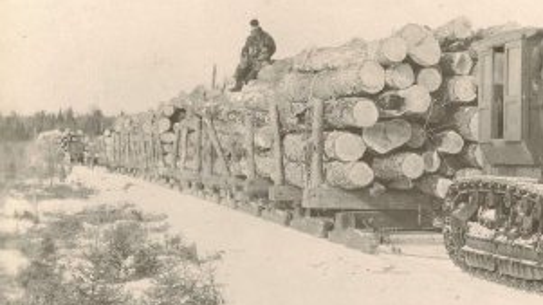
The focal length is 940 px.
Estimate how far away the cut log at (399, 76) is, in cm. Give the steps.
Opposite edges: (384, 76), (415, 76)
True size ≈ 35.4 cm
Apparent size = 415 - 384 = 31 px
Distance from the camera = focal length · true size / apparent size = 940 · 35.4 / 31 = 1073.4 cm
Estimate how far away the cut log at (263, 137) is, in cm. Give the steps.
Opposite edges: (263, 126), (263, 149)
True size ≈ 35.1 cm
Apparent size = 149 - 126 = 23 px
Distance from the camera = focal length · true size / apparent size = 940 · 35.1 / 23 = 1434.5 cm
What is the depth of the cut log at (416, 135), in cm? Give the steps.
Opposite edges: (421, 125), (414, 149)
True size ≈ 30.6 cm
Apparent size = √((421 - 414)² + (149 - 125)²) = 25 px
Distance from the camera = focal length · true size / apparent size = 940 · 30.6 / 25 = 1150.6 cm
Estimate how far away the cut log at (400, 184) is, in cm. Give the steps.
Opposite edges: (386, 184), (414, 184)
True size ≈ 34.9 cm
Apparent size = 414 - 386 = 28 px
Distance from the camera = focal length · true size / apparent size = 940 · 34.9 / 28 = 1171.6 cm
